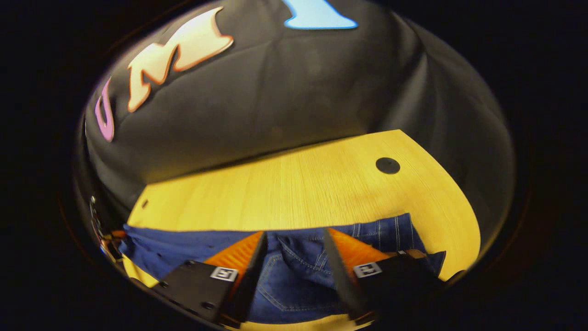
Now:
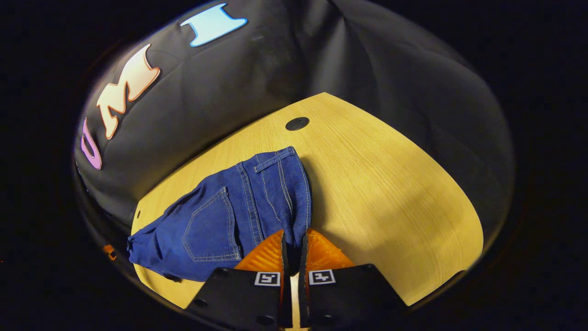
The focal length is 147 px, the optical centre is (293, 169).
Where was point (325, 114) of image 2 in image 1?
[412, 163]
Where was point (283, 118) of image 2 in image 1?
[367, 152]
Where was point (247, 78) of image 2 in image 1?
[343, 93]
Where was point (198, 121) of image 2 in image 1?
[266, 123]
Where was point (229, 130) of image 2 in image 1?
[299, 144]
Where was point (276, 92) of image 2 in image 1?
[363, 118]
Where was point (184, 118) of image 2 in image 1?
[248, 113]
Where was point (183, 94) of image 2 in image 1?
[259, 82]
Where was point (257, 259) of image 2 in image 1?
on the gripper
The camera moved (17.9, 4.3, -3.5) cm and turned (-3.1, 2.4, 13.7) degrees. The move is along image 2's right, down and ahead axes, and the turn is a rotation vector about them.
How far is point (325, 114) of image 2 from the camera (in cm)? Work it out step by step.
In image 1: (412, 163)
Lens distortion: too large to triangulate
Depth: about 30.2 cm
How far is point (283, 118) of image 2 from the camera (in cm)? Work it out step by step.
In image 1: (367, 152)
Lens distortion: too large to triangulate
Depth: about 35.3 cm
